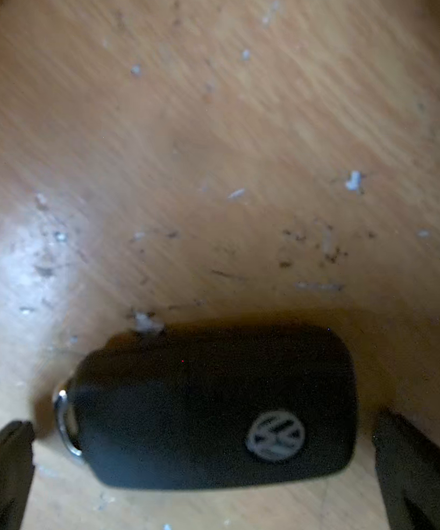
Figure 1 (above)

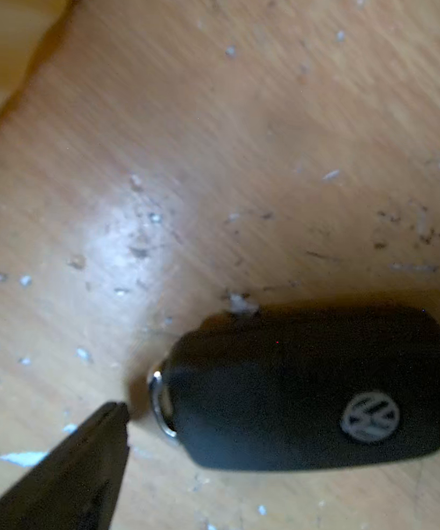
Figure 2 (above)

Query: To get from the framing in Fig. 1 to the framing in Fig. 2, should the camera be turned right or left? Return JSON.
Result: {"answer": "left"}
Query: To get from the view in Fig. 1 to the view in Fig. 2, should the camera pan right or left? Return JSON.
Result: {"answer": "left"}
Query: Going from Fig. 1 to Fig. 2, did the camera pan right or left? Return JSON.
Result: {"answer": "left"}
